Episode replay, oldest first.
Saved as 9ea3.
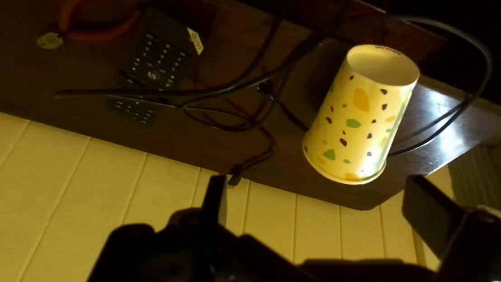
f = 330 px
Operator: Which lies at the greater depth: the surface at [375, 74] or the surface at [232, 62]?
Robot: the surface at [232, 62]
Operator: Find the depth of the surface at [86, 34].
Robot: 30.6 centimetres
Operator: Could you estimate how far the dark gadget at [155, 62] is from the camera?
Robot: 30.0 centimetres
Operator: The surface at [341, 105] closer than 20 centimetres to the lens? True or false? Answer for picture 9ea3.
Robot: false
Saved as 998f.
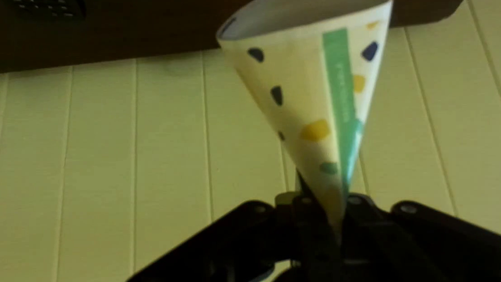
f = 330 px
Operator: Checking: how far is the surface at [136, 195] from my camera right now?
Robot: 36.5 centimetres
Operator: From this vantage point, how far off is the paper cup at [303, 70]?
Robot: 10.3 centimetres
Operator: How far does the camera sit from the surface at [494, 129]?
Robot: 35.1 centimetres
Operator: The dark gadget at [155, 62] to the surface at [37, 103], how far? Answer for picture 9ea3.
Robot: 21.3 centimetres
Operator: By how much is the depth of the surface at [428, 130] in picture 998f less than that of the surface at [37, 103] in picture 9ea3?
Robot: 5.9 centimetres
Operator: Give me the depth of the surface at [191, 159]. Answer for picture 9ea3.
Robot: 47.9 centimetres
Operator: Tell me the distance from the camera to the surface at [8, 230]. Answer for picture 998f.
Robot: 36.5 centimetres
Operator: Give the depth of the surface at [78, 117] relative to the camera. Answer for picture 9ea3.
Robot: 42.7 centimetres
